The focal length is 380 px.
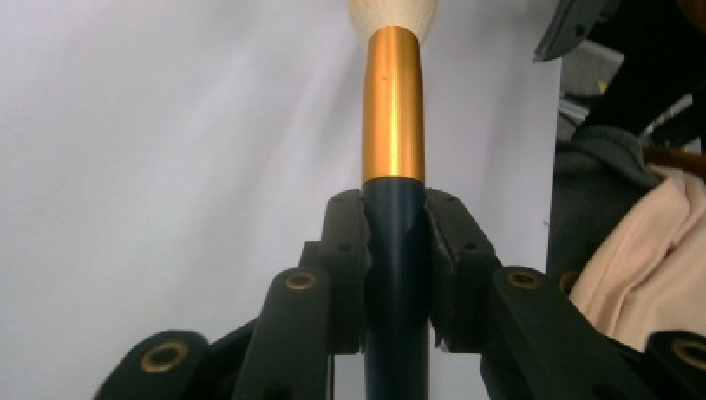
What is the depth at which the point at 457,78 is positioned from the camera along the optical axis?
23.4 centimetres

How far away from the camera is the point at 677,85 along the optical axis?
365 millimetres

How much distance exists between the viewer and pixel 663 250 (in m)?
0.223

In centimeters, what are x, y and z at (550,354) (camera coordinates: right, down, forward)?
(2.7, 2.1, 5.0)

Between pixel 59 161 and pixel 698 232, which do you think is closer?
pixel 59 161

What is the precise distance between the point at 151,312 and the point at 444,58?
21.5 centimetres

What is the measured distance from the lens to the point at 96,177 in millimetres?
158

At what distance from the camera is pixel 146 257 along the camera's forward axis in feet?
0.485

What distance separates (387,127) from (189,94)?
0.452ft

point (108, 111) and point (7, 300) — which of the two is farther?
point (108, 111)

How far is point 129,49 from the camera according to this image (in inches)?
7.51

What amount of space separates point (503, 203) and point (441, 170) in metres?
0.037

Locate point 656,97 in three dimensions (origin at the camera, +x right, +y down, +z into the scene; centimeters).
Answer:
(31.5, -10.6, 38.4)

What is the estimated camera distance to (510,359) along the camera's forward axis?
0.063 metres

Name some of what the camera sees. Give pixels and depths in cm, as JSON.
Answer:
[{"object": "gold ferrule", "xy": [392, 120], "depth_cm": 8.8}]

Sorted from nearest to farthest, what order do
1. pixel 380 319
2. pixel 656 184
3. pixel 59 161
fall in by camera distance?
pixel 380 319, pixel 59 161, pixel 656 184

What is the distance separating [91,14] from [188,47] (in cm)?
5.2

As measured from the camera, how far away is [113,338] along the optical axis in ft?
0.436
